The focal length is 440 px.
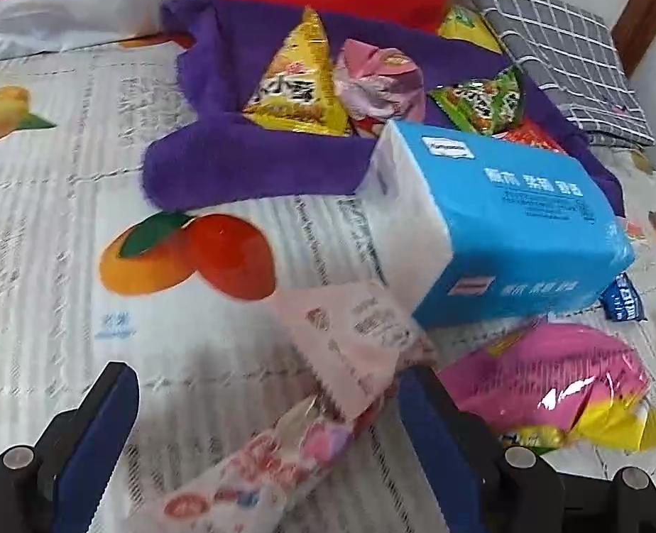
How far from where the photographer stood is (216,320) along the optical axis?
0.590 ft

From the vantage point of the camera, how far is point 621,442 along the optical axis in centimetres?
12.4

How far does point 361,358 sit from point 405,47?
0.34m

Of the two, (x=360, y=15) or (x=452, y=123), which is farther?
(x=360, y=15)

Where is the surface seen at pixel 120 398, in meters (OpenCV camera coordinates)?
(-0.049, 0.032, 0.093)

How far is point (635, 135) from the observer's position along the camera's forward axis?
480mm

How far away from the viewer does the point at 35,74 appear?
0.25m

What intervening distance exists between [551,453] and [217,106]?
0.25 m

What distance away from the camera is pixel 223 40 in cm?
29.0

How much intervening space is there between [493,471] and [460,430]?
0.01m

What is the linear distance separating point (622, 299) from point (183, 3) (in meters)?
0.40

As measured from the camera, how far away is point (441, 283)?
18.1 centimetres

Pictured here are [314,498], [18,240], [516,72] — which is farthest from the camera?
[516,72]

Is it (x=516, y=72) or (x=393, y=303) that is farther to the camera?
(x=516, y=72)

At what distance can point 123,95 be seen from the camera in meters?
0.25

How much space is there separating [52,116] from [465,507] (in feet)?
0.95

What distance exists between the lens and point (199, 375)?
6.44 inches

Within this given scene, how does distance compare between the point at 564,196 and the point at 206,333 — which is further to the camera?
the point at 564,196

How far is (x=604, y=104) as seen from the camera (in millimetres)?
478

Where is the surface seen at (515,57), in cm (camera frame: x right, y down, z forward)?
(21.6, -22.7, 41.5)

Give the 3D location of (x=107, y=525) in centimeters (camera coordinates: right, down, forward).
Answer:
(-7.3, 9.1, 11.7)

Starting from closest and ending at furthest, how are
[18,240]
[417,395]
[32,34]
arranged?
1. [417,395]
2. [18,240]
3. [32,34]

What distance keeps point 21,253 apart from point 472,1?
1.742 ft
